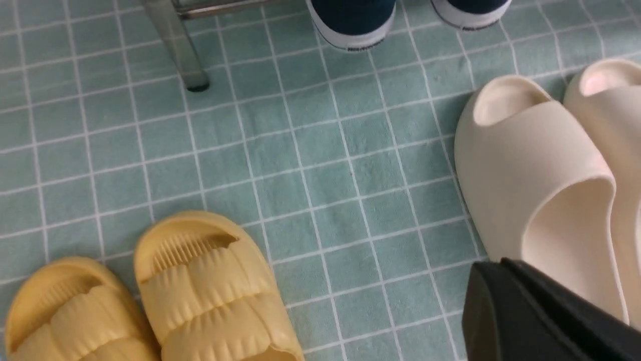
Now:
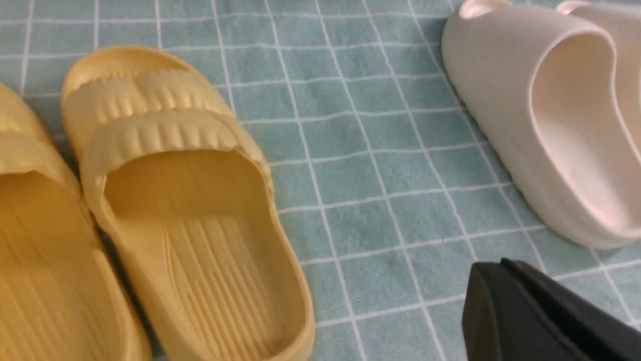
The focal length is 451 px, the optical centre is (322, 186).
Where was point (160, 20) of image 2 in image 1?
[197, 153]
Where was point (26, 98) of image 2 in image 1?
[107, 262]
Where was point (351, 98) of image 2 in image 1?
[366, 221]
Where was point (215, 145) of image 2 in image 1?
[254, 352]
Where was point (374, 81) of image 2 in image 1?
[388, 197]
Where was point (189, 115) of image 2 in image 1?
[233, 323]
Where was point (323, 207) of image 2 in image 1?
[343, 342]
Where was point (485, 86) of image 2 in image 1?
[486, 217]
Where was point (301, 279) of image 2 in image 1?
out of view
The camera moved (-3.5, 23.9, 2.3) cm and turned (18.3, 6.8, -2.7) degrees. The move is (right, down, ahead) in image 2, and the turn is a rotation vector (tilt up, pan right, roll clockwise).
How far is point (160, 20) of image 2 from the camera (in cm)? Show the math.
Same point in image 1: (197, 153)
Lens distortion: small
Corrected for the turn = (197, 153) rotated by (-18.3, -6.8, 2.7) degrees = (131, 293)
Shift in y = 293 - 20 = 273 px
Pixels from centre = 293 - 186 = 107 px
Depth = (focal length * move down - pixels from centre * move ahead) / shift = (451 * 23.9 - 107 * 2.3) / 273 = (10778.9 - 246.1) / 273 = 10532.8 / 273 = 38.6 cm
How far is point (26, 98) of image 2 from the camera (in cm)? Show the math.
Same point in image 1: (107, 262)
Lens distortion: small
Corrected for the turn = (107, 262) rotated by (-18.3, -6.8, 2.7) degrees = (-2, 423)
Shift in y = 423 - 98 = 325 px
Pixels from centre = 423 - 186 = 237 px
Depth = (focal length * move down - pixels from centre * move ahead) / shift = (451 * 23.9 - 237 * 2.3) / 325 = (10778.9 - 545.1) / 325 = 10233.8 / 325 = 31.5 cm
